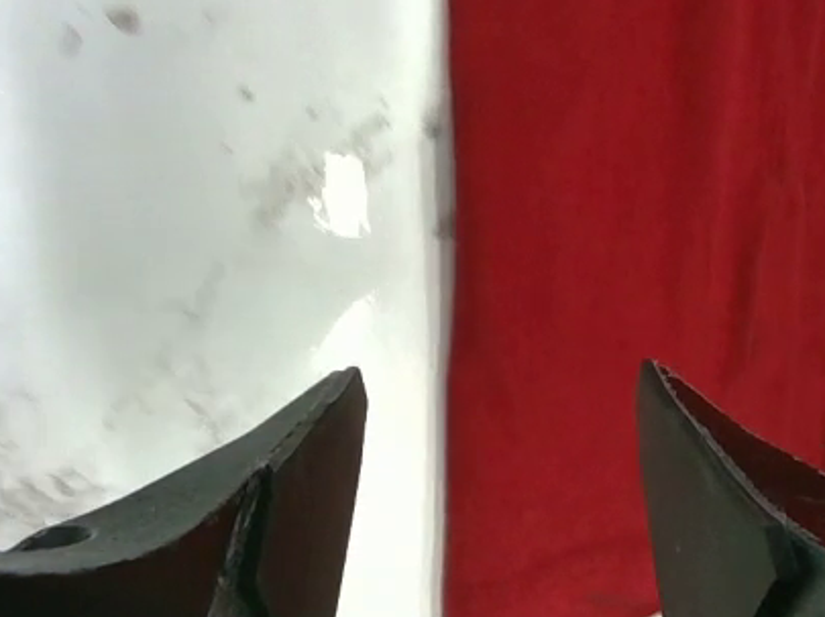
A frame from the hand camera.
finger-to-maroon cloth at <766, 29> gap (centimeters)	15
